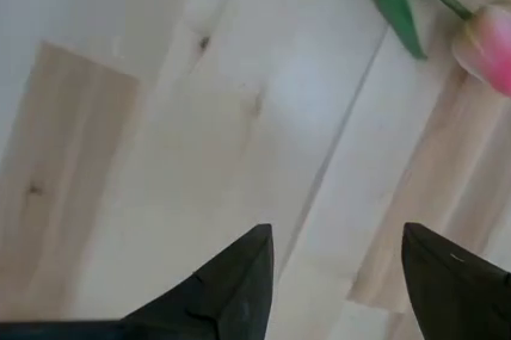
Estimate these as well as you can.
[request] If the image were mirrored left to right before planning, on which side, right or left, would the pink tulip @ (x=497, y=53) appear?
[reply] left
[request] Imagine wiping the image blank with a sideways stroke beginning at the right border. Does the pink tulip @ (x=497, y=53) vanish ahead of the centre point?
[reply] yes
